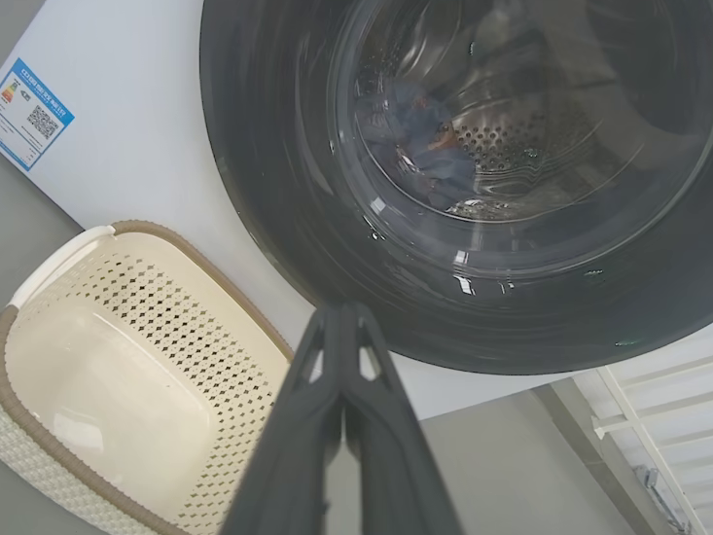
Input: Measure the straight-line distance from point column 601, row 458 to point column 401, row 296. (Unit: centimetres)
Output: 153.5 cm
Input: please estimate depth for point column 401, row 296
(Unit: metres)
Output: 0.438 m
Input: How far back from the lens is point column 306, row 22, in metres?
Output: 0.331 m
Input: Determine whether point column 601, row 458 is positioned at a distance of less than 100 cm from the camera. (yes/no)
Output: no
